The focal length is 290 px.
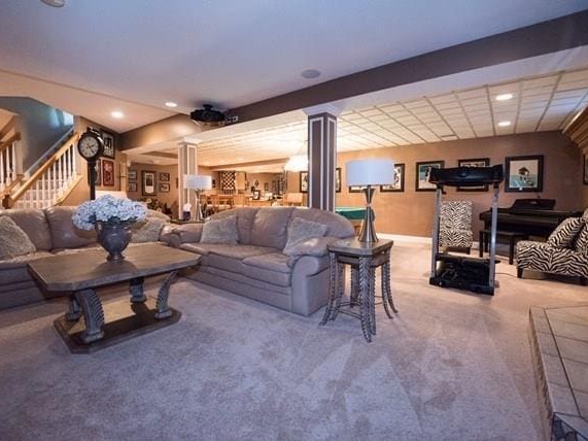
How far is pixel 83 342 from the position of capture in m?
2.07

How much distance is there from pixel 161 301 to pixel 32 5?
2.41 metres

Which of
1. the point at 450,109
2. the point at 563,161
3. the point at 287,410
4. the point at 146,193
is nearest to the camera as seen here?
the point at 287,410

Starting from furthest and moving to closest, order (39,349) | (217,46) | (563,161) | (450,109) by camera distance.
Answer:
1. (563,161)
2. (450,109)
3. (217,46)
4. (39,349)

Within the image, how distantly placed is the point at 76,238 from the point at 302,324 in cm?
311

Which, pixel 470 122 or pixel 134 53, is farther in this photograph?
pixel 470 122

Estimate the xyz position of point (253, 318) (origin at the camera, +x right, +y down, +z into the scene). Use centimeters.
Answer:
(-35, 87, 257)

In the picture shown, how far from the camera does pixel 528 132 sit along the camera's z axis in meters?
5.53

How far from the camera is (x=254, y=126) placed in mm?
4648

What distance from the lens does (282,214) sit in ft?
11.8

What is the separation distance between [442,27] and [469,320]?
2.50 meters

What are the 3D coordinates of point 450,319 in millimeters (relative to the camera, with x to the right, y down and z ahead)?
(1406, 892, 2540)

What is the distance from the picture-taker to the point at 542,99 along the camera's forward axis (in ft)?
12.3

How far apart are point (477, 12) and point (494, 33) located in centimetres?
43

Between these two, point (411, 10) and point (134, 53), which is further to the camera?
point (134, 53)

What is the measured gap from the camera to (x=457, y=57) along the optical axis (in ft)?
8.47

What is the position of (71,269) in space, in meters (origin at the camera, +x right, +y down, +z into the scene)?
(-1.64, 0.36, 2.17)

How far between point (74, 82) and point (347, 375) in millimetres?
4402

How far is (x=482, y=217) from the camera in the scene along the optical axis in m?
5.12

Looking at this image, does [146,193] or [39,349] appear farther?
[146,193]

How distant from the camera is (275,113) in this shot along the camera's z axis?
4.03 meters

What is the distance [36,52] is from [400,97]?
3698 mm

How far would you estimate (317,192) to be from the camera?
3.86 metres
